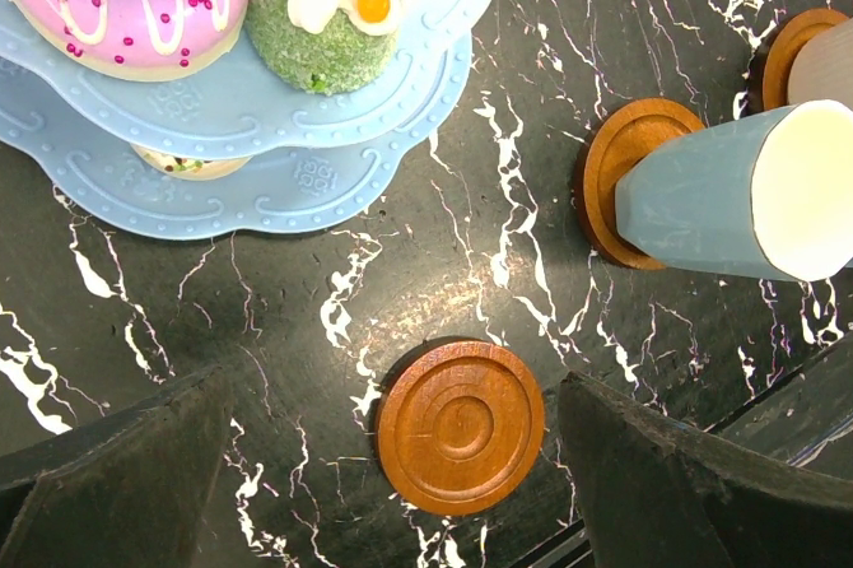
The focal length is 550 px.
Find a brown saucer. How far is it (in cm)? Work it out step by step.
Pixel: (461, 417)
Edge pixels: (460, 341), (460, 515)
Size in pixels = 515 - 341 = 174 px
True size: about 10.9 cm
Depth = focal length * true size / size in pixels = 550 * 10.9 / 174 = 34.5 cm
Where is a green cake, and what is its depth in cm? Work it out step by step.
Pixel: (330, 63)
Edge pixels: (250, 37), (388, 62)
Size in pixels = sqrt((388 - 250)^2 + (62 - 37)^2) = 140 px
True size: about 4.8 cm
Depth = focal length * true size / size in pixels = 550 * 4.8 / 140 = 18.9 cm
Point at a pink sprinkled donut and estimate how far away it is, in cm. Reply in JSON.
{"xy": [139, 38], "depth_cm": 15.1}
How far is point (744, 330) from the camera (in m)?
0.41
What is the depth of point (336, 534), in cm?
33.0
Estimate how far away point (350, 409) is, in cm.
32.3
